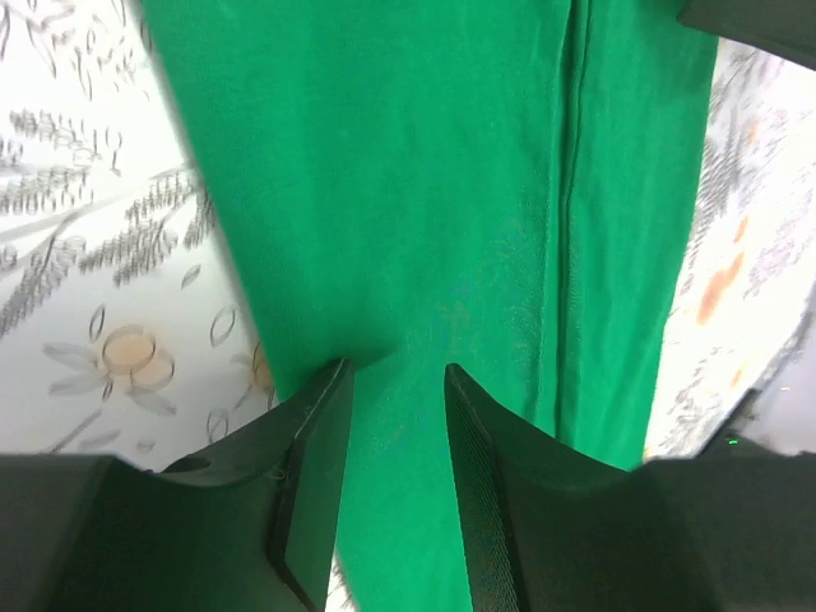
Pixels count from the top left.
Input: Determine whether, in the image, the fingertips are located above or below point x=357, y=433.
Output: In the image, the fingertips are above point x=357, y=433.
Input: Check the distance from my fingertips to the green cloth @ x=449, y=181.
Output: The fingertips are 60 mm from the green cloth @ x=449, y=181.
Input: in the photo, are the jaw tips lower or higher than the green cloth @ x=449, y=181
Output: The jaw tips are lower in the photo.
